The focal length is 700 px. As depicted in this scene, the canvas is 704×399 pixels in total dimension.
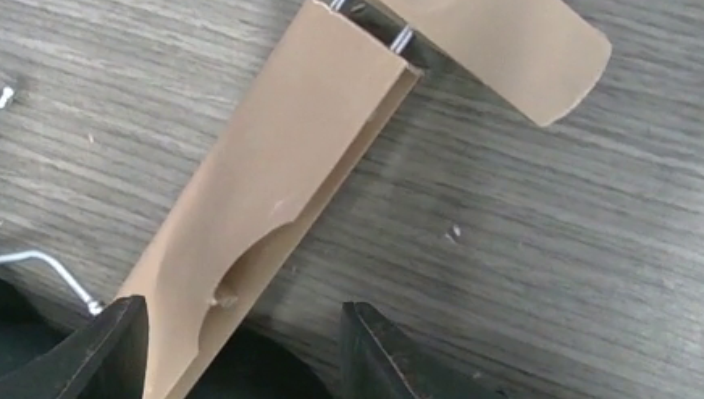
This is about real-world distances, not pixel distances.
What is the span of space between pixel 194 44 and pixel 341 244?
60mm

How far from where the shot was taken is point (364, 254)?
17.0 cm

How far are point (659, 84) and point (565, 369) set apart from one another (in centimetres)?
6.4

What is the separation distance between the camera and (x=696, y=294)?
15.5 cm

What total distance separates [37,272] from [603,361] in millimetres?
151

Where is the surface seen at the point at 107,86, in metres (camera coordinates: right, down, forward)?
(-0.063, -0.029, 0.175)

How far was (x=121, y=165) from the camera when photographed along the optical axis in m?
0.179

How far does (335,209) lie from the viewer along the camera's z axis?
16.9 cm

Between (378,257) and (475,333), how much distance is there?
2.9cm

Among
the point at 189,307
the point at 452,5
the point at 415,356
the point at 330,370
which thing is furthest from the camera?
the point at 330,370

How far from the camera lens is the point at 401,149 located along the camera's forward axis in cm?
16.2

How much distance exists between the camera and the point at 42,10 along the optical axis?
175 millimetres

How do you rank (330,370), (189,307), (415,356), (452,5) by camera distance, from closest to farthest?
(415,356) → (452,5) → (189,307) → (330,370)

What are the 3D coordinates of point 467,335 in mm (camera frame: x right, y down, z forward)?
(27, 32, 168)

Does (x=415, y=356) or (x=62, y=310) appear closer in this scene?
(x=415, y=356)

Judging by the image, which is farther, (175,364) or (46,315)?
(46,315)

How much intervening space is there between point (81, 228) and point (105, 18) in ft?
0.188

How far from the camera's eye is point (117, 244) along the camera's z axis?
0.185 meters

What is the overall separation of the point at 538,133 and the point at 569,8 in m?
0.028

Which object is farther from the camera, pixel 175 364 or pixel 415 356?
pixel 175 364

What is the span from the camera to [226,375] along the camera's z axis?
0.166 metres

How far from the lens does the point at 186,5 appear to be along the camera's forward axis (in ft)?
0.544

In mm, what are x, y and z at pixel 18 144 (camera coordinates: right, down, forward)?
(-93, -16, 185)
